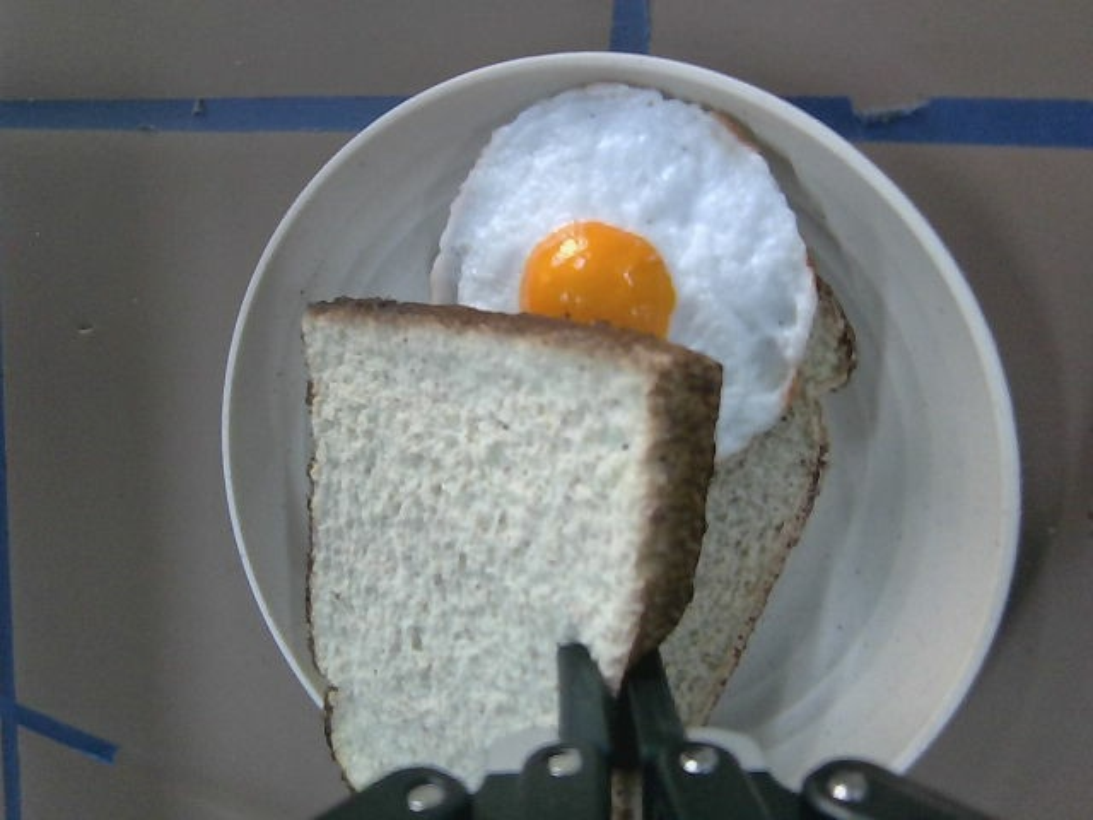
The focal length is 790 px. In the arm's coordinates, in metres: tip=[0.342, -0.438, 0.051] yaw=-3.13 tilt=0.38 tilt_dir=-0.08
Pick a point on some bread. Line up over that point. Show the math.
Bread: at (494, 549)
Spot straight below the gripper: (674, 606)
Offset right in the image ~ -0.026 m
Offset up in the image ~ 0.027 m
Image right, in the arm's axes = (cos(yaw), sin(yaw)) = (cos(-3.13), sin(-3.13)) = (-1.000, -0.012)
Image up, in the arm's axes = (-sin(yaw), cos(yaw)) = (0.012, -1.000)
Move = offset right * image right + offset up * image up = -0.026 * (-1.000, -0.012) + 0.027 * (0.012, -1.000) = (0.026, -0.027) m
Target = tip + move = (0.342, -0.438) + (0.026, -0.027) = (0.368, -0.465) m
Length of the move = sqrt(0.026**2 + (-0.027)**2) = 0.037 m
Lined up before moving (within 0.02 m)? 0.037 >= 0.02, so no
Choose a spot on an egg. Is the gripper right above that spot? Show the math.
Egg: at (598, 275)
Spot straight below the gripper: (674, 606)
Offset right in the image ~ -0.007 m
Offset up in the image ~ 0.085 m
Image right, in the arm's axes = (cos(yaw), sin(yaw)) = (cos(-3.13), sin(-3.13)) = (-1.000, -0.012)
Image up, in the arm's axes = (-sin(yaw), cos(yaw)) = (0.012, -1.000)
Move = offset right * image right + offset up * image up = -0.007 * (-1.000, -0.012) + 0.085 * (0.012, -1.000) = (0.008, -0.085) m
Target = tip + move = (0.342, -0.438) + (0.008, -0.085) = (0.350, -0.523) m
Length of the move = sqrt(0.008**2 + (-0.085)**2) = 0.085 m
Lined up (within 0.02 m)? 0.085 >= 0.02, so no
